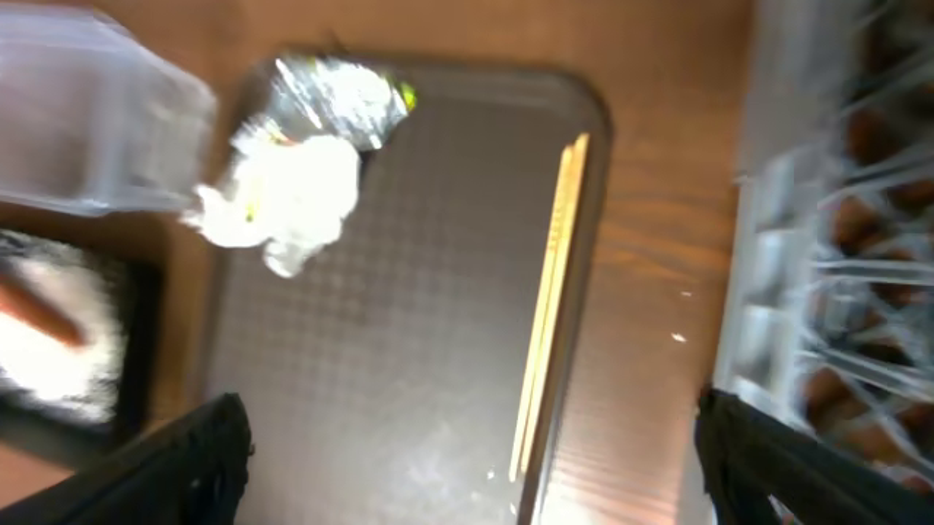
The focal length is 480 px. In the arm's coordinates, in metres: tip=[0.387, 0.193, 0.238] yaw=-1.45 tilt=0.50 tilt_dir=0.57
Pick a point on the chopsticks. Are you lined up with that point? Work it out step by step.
Chopsticks: at (552, 305)
Spot straight below the gripper: (544, 316)
Offset right in the picture ≈ 0.005 m
Offset up in the picture ≈ 0.007 m
Picture right, in the arm's axes = (cos(yaw), sin(yaw)) = (cos(-1.45), sin(-1.45)) = (0.121, -0.993)
Picture up, in the arm's axes = (-sin(yaw), cos(yaw)) = (0.993, 0.121)
Move = offset right × picture right + offset up × picture up = 0.005 × (0.121, -0.993) + 0.007 × (0.993, 0.121) = (0.008, -0.004) m
New position = tip + move = (0.387, 0.193) + (0.008, -0.004) = (0.395, 0.189) m
Length of the move = √(0.008² + (-0.004)²) = 0.009 m
Lined up (within 0.02 m)? 0.009 < 0.02, so yes
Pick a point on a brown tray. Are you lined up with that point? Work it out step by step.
Brown tray: at (394, 336)
Spot straight below the gripper: (544, 316)
Offset right in the picture ≈ -0.113 m
Offset up in the picture ≈ -0.019 m
Picture right, in the arm's axes = (cos(yaw), sin(yaw)) = (cos(-1.45), sin(-1.45)) = (0.121, -0.993)
Picture up, in the arm's axes = (-sin(yaw), cos(yaw)) = (0.993, 0.121)
Move = offset right × picture right + offset up × picture up = -0.113 × (0.121, -0.993) + (-0.019) × (0.993, 0.121) = (-0.033, 0.110) m
New position = tip + move = (0.387, 0.193) + (-0.033, 0.110) = (0.354, 0.303) m
Length of the move = √((-0.033)² + 0.110²) = 0.115 m
Lined up (within 0.02 m)? 0.115 ≥ 0.02, so no
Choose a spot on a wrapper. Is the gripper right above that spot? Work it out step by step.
Wrapper: at (336, 95)
Spot straight below the gripper: (544, 316)
Offset right in the picture ≈ -0.149 m
Offset up in the picture ≈ 0.158 m
Picture right, in the arm's axes = (cos(yaw), sin(yaw)) = (cos(-1.45), sin(-1.45)) = (0.121, -0.993)
Picture up, in the arm's axes = (-sin(yaw), cos(yaw)) = (0.993, 0.121)
Move = offset right × picture right + offset up × picture up = -0.149 × (0.121, -0.993) + 0.158 × (0.993, 0.121) = (0.139, 0.167) m
New position = tip + move = (0.387, 0.193) + (0.139, 0.167) = (0.526, 0.360) m
Length of the move = √(0.139² + 0.167²) = 0.217 m
Lined up (within 0.02 m)? 0.217 ≥ 0.02, so no
